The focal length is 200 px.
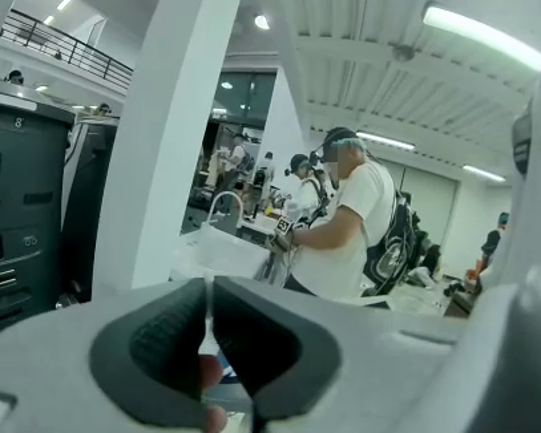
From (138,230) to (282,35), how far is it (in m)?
2.28

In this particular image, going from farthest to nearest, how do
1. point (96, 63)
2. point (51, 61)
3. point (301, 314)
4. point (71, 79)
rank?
point (96, 63), point (71, 79), point (51, 61), point (301, 314)

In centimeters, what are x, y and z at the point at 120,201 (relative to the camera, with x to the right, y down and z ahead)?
(-48.2, -3.7, 53.1)

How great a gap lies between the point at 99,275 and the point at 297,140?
531.3 cm

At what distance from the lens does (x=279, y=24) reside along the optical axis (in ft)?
4.81

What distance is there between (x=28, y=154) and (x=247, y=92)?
589.7 centimetres

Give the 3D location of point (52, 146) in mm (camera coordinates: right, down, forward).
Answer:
(-710, -214, 385)

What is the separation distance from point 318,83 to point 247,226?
2.57 meters

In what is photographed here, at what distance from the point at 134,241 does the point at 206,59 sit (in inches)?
25.64

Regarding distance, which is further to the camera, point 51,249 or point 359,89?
point 359,89

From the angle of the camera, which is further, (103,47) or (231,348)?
(103,47)

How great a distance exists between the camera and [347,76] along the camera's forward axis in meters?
2.51

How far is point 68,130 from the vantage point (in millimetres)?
435

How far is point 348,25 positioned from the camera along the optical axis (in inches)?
60.21

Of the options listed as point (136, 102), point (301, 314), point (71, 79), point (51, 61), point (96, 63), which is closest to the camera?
point (301, 314)

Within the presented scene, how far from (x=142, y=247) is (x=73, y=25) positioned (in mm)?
5358

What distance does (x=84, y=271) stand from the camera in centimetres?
78.4

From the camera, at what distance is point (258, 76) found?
16.359 feet

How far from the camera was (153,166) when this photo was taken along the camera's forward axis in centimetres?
48.7

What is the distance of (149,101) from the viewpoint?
464 millimetres

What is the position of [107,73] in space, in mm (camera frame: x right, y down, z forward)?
(-3557, -3263, 2827)

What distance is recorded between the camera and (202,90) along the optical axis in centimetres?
55.9

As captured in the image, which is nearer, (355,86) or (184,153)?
(184,153)
